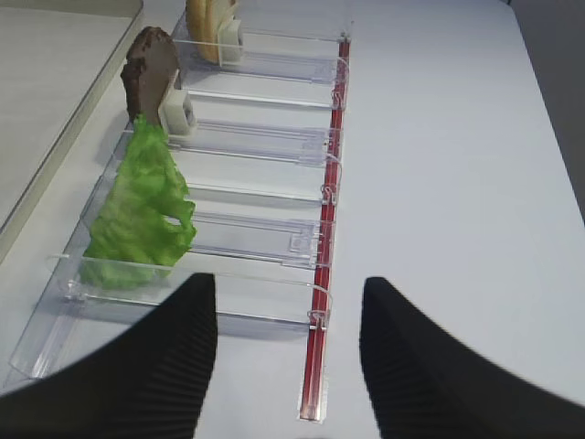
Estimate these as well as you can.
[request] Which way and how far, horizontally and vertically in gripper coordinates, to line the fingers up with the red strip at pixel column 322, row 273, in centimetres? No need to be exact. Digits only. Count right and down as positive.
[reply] [2, 10]
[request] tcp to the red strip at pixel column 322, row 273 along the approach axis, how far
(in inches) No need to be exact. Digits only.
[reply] 7
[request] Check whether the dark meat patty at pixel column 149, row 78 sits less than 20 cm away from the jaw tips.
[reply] no
